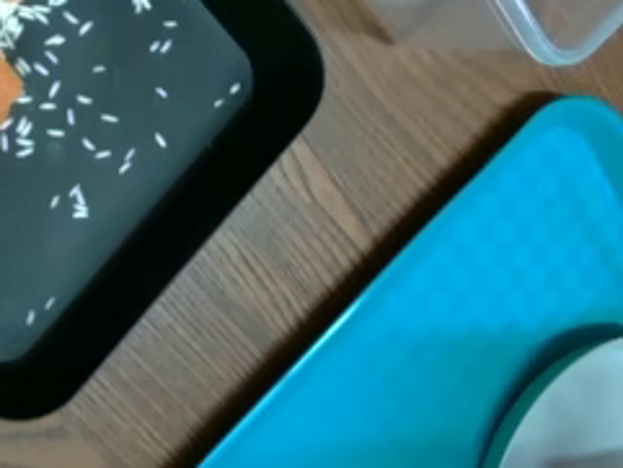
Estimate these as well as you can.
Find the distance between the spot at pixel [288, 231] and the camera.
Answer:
about 15.0 in
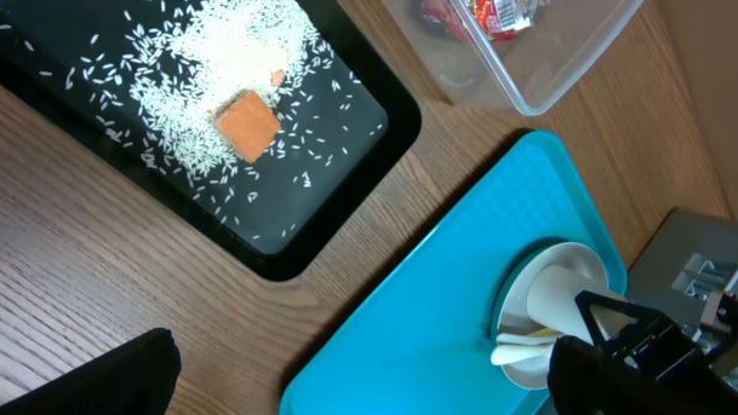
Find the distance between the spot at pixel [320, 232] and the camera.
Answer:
about 13.2 in
